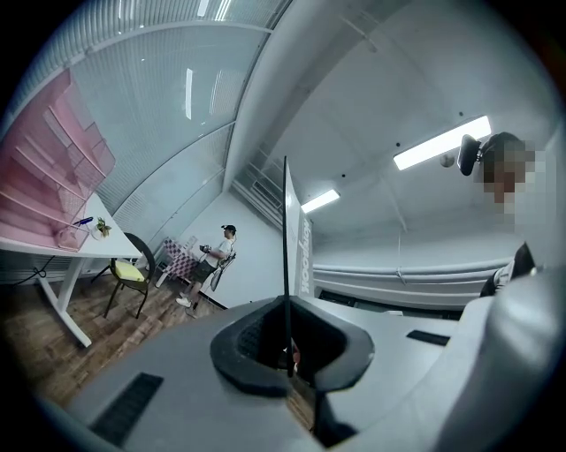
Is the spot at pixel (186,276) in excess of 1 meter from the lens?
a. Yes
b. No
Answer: a
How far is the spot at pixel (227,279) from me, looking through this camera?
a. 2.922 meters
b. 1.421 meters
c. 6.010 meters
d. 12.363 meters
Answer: a
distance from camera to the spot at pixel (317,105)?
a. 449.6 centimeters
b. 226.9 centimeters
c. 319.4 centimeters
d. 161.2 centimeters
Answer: d
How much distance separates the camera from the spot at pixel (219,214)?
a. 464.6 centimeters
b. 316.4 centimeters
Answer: b
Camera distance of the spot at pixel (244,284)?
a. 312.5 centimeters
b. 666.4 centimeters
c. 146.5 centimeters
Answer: a
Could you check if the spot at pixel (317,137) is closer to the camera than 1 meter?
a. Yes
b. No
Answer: b
